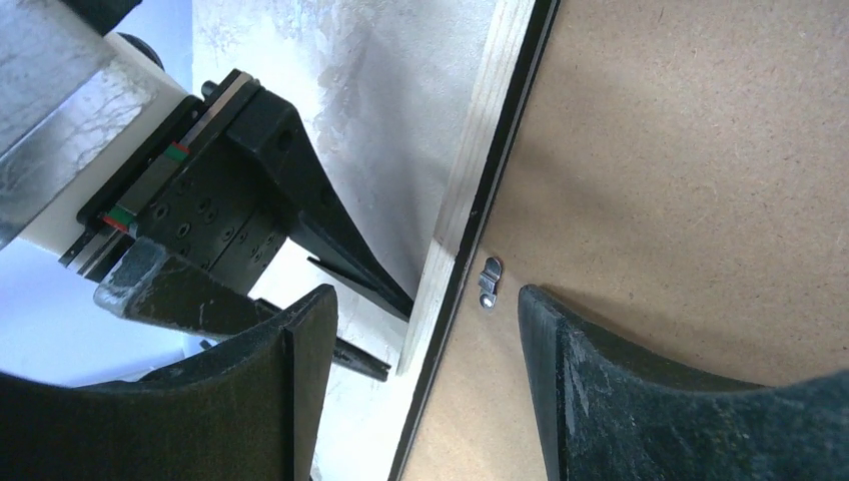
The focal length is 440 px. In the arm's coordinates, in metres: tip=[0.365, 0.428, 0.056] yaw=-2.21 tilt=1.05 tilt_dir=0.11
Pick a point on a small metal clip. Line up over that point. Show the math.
Small metal clip: pixel (491, 276)
Where the gripper would land: (493, 275)
Gap right in the picture ≈ -0.001 m
Gap up in the picture ≈ 0.000 m
Picture right, in the arm's axes = (cos(yaw), sin(yaw)) = (cos(-2.21), sin(-2.21)) = (-0.597, -0.803)
Picture up, in the arm's axes = (-sin(yaw), cos(yaw)) = (0.803, -0.597)
Move = gap right × picture right + gap up × picture up = -0.001 × (-0.597, -0.803) + 0.000 × (0.803, -0.597) = (0.001, 0.001) m
New position = tip + move = (0.365, 0.428) + (0.001, 0.001) = (0.366, 0.429) m
Distance to move = √(0.001² + 0.001²) = 0.001 m
Lined up to begin with (within 0.02 m)? 0.001 < 0.02, so yes
